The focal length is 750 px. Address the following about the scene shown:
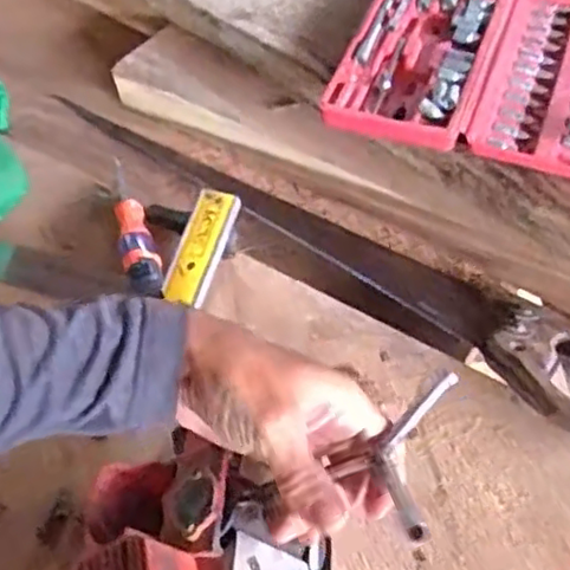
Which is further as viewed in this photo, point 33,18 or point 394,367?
point 33,18

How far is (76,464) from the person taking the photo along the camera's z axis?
23.27 inches

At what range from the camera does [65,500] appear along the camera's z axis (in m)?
0.564

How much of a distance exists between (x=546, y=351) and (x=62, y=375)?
0.393 metres

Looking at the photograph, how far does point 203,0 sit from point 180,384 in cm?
58.1

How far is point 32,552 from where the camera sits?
0.542m

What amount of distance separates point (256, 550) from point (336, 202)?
0.429m

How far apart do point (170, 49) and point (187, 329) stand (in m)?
0.556

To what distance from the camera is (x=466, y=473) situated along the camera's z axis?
542mm

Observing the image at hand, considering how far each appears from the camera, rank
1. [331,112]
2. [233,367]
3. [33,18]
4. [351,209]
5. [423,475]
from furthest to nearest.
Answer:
[33,18]
[351,209]
[331,112]
[423,475]
[233,367]

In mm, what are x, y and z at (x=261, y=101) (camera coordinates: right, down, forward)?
(-24, -195, 809)

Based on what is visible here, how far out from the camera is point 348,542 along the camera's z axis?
51.9 cm

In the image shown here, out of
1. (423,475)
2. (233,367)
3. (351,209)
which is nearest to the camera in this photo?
(233,367)

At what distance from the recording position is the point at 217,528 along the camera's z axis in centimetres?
41.0

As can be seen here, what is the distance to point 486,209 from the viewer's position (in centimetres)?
68.2

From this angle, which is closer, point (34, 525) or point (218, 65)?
point (34, 525)

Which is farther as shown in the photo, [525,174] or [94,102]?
[94,102]

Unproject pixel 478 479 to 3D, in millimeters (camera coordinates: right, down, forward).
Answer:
(141, 142, 539)

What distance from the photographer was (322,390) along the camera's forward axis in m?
0.387

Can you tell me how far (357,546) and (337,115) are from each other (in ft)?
1.202

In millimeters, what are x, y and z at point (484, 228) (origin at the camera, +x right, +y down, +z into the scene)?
(184, -52, 693)

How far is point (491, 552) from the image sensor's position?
51.1 cm

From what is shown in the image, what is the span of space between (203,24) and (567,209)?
446 mm
